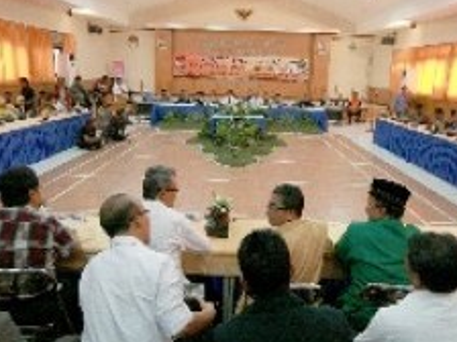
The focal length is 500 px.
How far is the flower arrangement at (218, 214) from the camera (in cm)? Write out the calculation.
Edge pixels: (218, 195), (217, 238)
Actual span ≈ 25.4 cm
Span in pixels = sqrt((218 - 217)^2 + (238 - 195)^2) = 43 px
Depth = focal length * actual span / span in pixels = 500 * 25.4 / 43 = 295.3 cm
